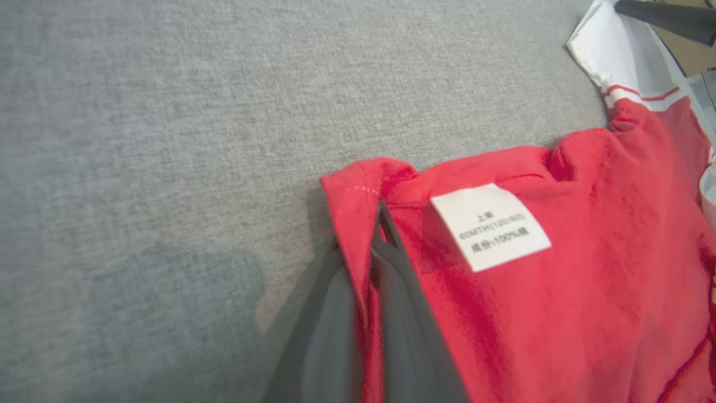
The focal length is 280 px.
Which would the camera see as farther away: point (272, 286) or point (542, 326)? point (542, 326)
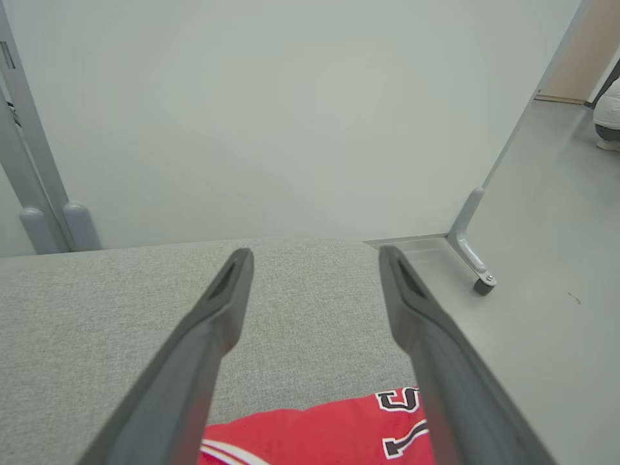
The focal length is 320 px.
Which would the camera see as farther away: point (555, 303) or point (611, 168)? point (611, 168)
